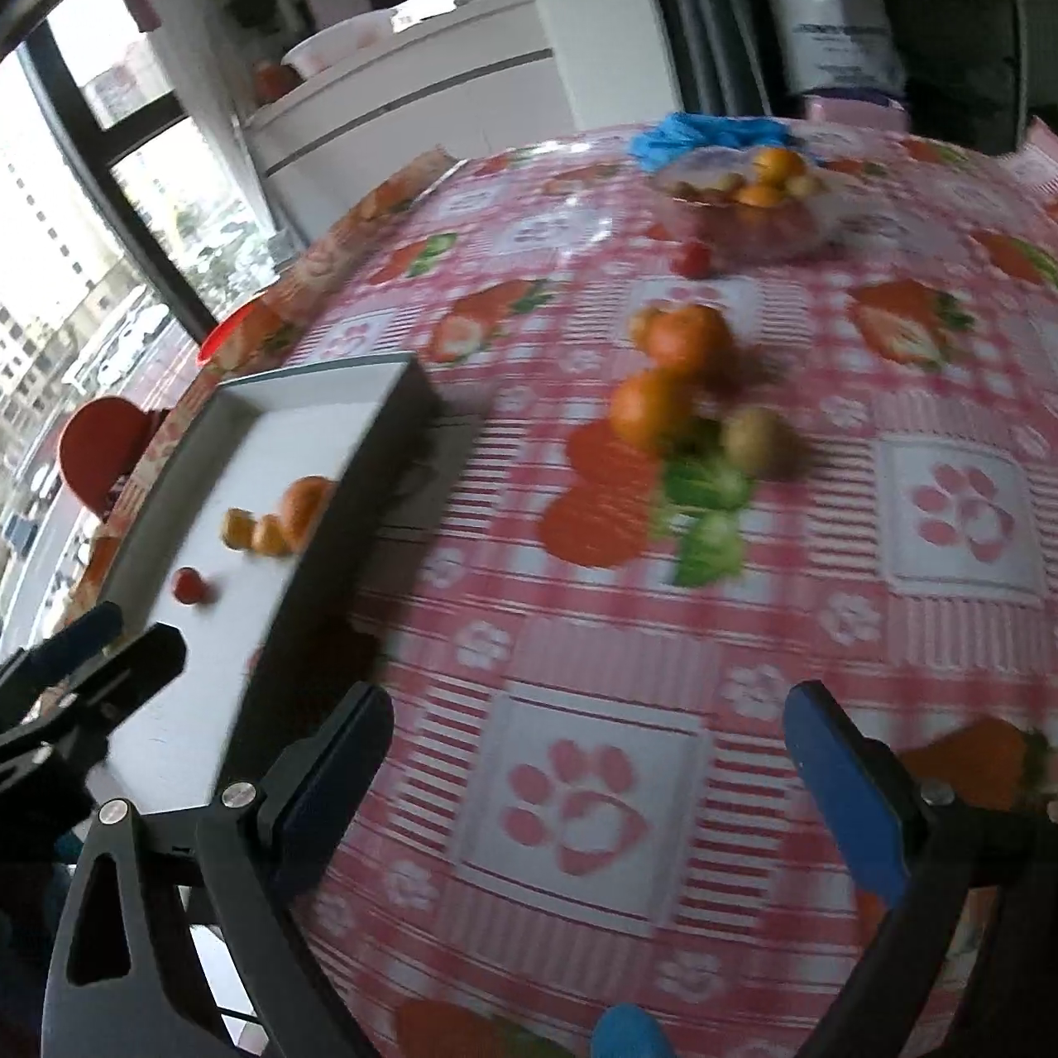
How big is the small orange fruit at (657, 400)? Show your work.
Real span ≈ 3.1 cm
Endpoints: (633, 446), (671, 374)
Span in pixels = √((671 - 633)² + (446 - 374)²) = 81 px
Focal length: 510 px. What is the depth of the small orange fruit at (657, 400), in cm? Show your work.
Depth = focal length · real span / span in pixels = 510 · 3.1 / 81 = 19.5 cm
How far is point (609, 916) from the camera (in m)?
0.125
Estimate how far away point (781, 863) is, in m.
0.121
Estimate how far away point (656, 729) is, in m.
0.153
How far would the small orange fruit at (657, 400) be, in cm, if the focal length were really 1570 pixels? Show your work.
Depth = focal length · real span / span in pixels = 1570 · 3.1 / 81 = 60.1 cm
